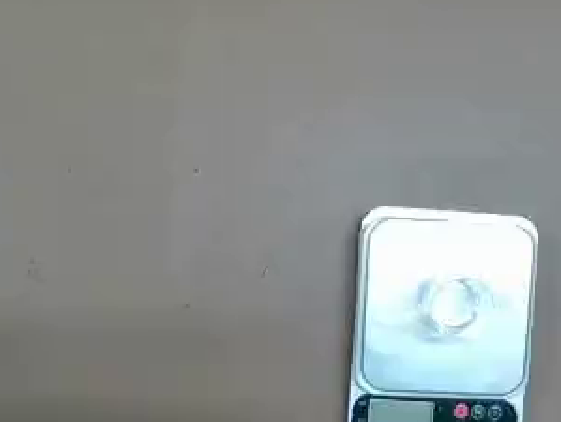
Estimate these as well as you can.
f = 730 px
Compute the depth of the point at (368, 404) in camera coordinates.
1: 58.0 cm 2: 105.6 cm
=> 1: 58.0 cm
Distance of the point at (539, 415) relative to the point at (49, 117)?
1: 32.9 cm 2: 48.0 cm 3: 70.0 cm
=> 2: 48.0 cm
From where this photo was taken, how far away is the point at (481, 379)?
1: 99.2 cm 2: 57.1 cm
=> 2: 57.1 cm
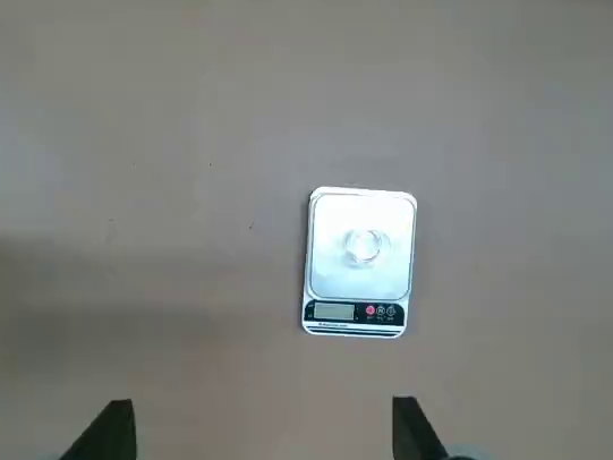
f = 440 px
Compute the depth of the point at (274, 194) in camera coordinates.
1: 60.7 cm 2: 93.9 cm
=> 1: 60.7 cm
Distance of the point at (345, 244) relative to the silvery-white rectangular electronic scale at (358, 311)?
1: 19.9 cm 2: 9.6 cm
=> 2: 9.6 cm
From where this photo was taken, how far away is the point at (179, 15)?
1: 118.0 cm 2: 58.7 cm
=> 2: 58.7 cm
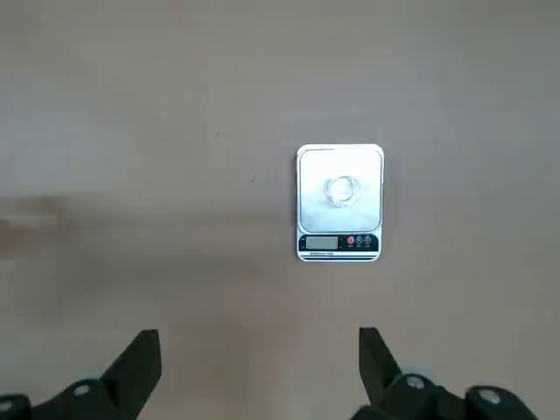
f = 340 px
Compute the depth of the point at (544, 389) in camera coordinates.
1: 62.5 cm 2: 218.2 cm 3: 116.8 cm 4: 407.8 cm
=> 1: 62.5 cm
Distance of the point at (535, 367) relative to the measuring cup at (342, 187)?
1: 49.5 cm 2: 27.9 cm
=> 1: 49.5 cm
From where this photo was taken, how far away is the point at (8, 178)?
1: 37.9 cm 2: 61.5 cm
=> 2: 61.5 cm
